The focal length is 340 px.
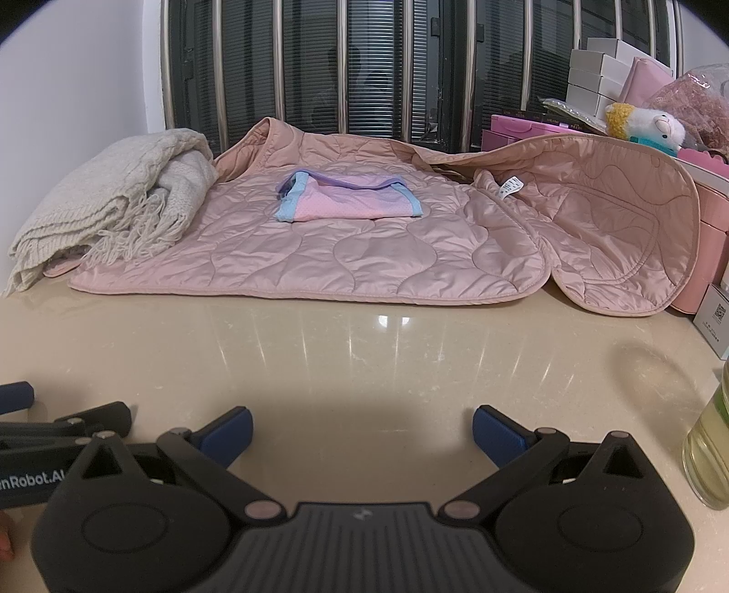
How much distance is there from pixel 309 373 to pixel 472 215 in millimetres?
288

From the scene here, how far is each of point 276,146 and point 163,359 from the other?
555 millimetres

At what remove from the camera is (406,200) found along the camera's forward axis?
36.1 cm

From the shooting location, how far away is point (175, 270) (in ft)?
0.876

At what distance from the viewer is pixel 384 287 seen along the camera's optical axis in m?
0.243

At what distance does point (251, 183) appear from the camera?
20.02 inches

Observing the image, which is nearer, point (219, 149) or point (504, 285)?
point (504, 285)

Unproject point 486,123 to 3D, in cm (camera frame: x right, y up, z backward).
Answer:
(26.4, 45.5, -61.0)

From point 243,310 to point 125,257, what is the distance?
0.187m

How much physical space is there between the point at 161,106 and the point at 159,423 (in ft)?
2.887

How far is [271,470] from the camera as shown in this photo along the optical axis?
0.448 feet

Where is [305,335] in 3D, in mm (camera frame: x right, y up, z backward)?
(-38, -2, -211)

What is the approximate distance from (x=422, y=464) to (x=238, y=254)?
23.8 centimetres

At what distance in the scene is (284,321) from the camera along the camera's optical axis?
222mm

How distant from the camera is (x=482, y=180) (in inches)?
17.28

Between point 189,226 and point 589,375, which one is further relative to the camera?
point 189,226

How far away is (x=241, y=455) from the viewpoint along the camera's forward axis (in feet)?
0.466

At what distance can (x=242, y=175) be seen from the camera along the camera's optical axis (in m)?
0.572

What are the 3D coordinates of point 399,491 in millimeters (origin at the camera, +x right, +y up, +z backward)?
(14, -66, -130)

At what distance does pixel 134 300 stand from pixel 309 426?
0.689 feet

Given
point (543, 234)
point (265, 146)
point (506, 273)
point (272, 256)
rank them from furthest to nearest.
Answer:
1. point (265, 146)
2. point (543, 234)
3. point (272, 256)
4. point (506, 273)

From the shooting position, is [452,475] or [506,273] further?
[506,273]

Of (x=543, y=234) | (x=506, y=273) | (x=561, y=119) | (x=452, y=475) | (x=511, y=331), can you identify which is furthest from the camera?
(x=561, y=119)
